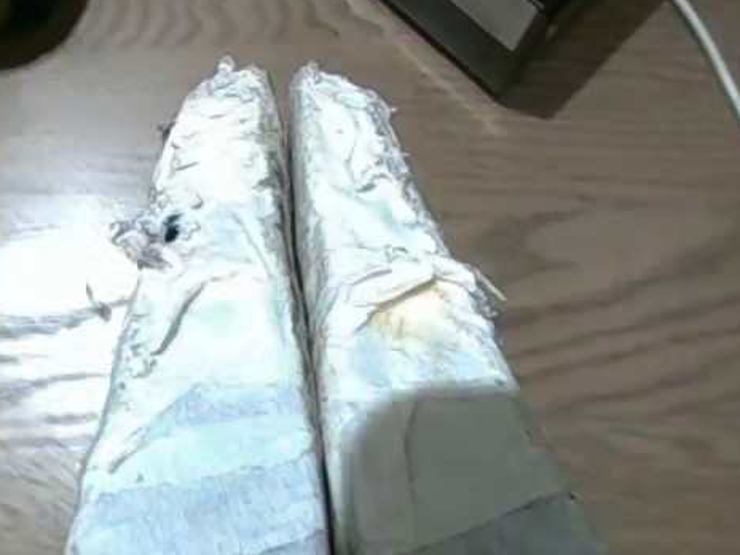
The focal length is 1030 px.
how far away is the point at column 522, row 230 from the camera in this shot 71.5cm from the camera.
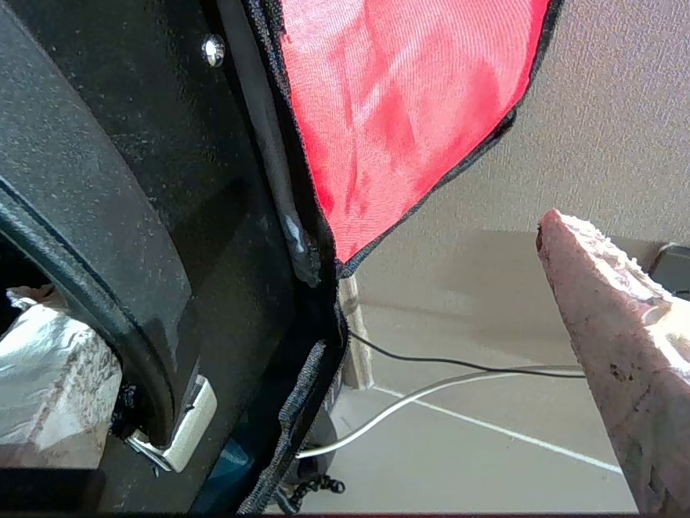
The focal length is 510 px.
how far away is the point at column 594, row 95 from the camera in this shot 31.4cm from the camera.
